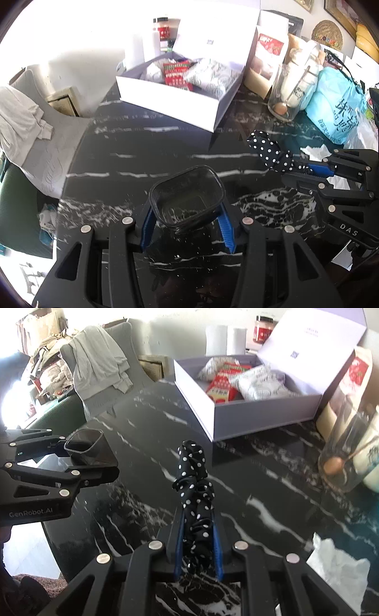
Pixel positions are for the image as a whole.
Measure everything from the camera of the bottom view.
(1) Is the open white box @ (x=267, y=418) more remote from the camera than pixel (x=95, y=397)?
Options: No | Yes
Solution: No
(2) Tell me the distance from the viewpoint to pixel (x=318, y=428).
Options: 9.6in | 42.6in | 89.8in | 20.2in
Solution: 9.6in
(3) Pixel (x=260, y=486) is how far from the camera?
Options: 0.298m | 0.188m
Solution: 0.188m
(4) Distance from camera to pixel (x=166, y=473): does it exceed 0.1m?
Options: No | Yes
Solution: Yes
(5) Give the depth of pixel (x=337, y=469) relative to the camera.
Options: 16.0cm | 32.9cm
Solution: 16.0cm
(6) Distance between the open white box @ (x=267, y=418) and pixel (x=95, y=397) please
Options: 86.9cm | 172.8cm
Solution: 86.9cm
